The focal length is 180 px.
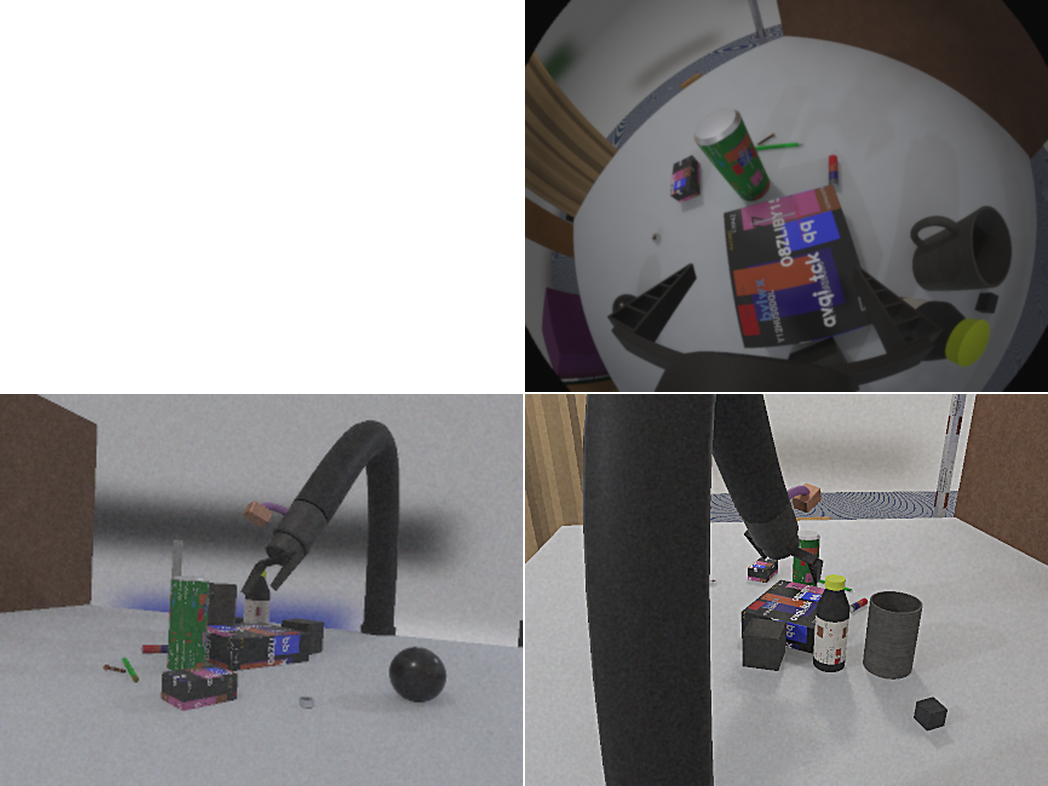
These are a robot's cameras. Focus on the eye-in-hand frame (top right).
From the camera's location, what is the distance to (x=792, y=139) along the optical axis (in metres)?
0.308

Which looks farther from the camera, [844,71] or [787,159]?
[844,71]

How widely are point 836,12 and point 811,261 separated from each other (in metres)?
0.810

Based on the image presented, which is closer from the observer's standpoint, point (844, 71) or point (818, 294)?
point (818, 294)

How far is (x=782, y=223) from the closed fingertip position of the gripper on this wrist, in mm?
87

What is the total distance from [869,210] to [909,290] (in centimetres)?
12.5

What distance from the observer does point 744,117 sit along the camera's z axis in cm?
35.9

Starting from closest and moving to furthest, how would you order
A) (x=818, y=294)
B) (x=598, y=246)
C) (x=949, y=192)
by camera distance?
(x=818, y=294)
(x=949, y=192)
(x=598, y=246)

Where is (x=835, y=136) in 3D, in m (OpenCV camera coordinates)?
(0.085, -0.103, 0.297)

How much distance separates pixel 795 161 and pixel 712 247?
18.5cm

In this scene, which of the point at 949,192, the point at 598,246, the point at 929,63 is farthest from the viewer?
the point at 929,63

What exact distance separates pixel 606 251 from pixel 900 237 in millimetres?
599

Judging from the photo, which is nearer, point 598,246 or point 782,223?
point 782,223

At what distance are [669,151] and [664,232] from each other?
0.205m

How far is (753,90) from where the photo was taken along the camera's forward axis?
0.410 meters

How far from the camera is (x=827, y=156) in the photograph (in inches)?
11.06

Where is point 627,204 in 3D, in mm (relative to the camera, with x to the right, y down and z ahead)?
(-382, 21, 317)

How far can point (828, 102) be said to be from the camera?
1.126 ft

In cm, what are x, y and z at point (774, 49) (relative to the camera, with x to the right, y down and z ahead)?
(-4.8, -58.9, 56.0)

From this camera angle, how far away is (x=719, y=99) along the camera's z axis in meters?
0.421

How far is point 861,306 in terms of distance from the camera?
0.464 feet

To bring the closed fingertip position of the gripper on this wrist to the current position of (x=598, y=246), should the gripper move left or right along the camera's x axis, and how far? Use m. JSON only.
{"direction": "left", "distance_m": 0.490}

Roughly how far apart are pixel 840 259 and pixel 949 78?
67.1 centimetres

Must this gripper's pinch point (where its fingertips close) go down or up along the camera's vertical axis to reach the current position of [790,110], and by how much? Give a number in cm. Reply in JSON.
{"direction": "up", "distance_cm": 23.0}

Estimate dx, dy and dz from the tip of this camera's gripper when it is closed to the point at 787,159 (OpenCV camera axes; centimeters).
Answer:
(1.2, -11.2, 18.1)

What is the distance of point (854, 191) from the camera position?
247mm

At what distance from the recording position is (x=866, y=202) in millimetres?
236
